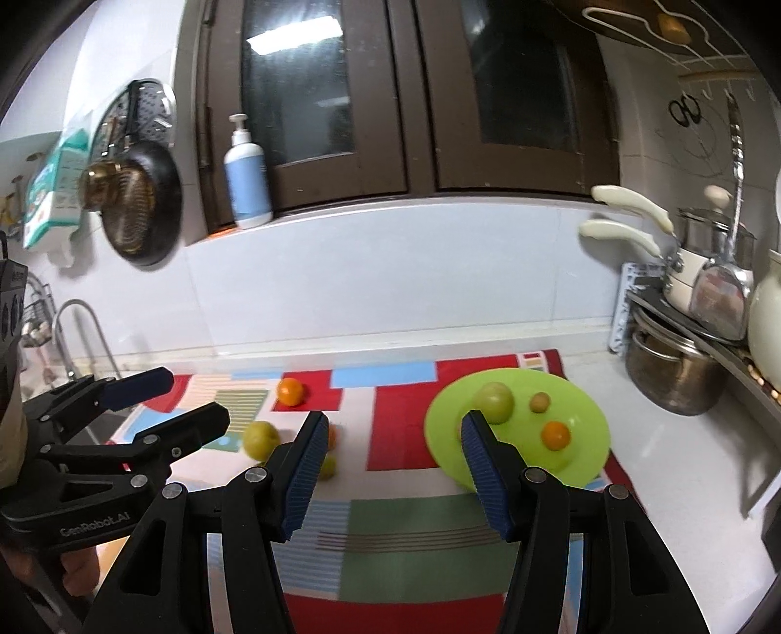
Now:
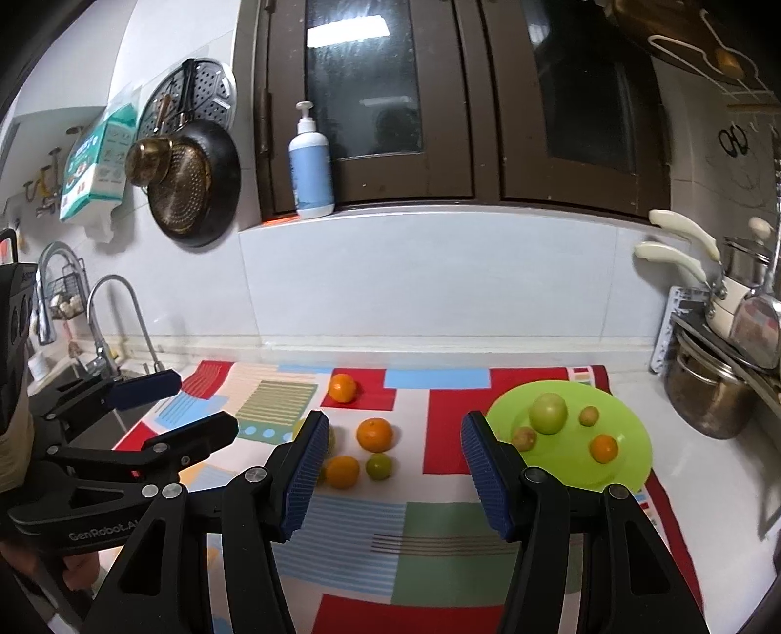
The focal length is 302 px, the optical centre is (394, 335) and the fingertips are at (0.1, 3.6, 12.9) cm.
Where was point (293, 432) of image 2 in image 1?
[243, 437]
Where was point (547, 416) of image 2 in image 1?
[492, 406]
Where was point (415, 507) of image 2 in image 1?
[361, 505]
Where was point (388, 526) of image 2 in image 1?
[333, 525]
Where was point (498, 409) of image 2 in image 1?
[441, 402]
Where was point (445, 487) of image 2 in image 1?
[391, 483]
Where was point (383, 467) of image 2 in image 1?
[327, 466]
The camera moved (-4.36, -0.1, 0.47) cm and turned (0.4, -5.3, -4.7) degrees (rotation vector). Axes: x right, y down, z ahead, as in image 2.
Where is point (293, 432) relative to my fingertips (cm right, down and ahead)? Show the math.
Same point in image 1: (243, 437)
Lens distortion: too large to triangulate
Depth: about 34.9 cm
Right of the camera: about -12.7 cm
Down from the camera: about 12.1 cm
From the fingertips = (right, down, depth) - fingertips = (-12.7, 12.1, 34.9) - (0.1, 3.6, 12.9) = (-12.8, 8.5, 22.0) cm
Between the fingers? no
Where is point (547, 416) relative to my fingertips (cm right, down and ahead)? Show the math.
Same point in image 1: (492, 406)
Lens distortion: too large to triangulate
Depth: about 30.9 cm
Right of the camera: about 17.7 cm
Down from the camera: about 9.4 cm
From the fingertips = (right, down, depth) - fingertips = (17.7, 9.4, 30.9) - (0.1, 3.6, 12.9) = (17.6, 5.8, 18.0) cm
Between the fingers? no
